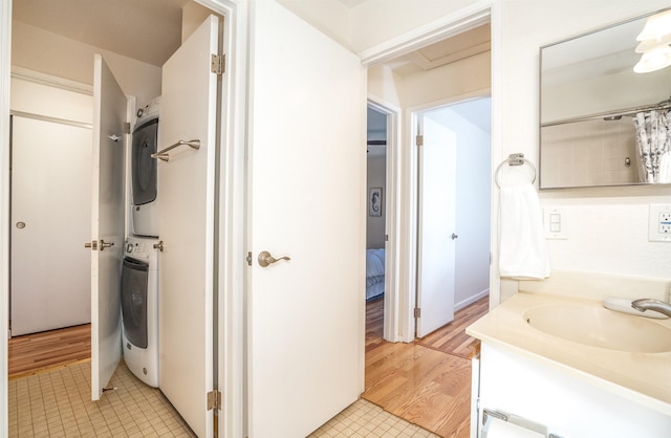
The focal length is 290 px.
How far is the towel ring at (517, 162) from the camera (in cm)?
122.3
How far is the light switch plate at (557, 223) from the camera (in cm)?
114.3
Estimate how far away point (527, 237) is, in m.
1.164
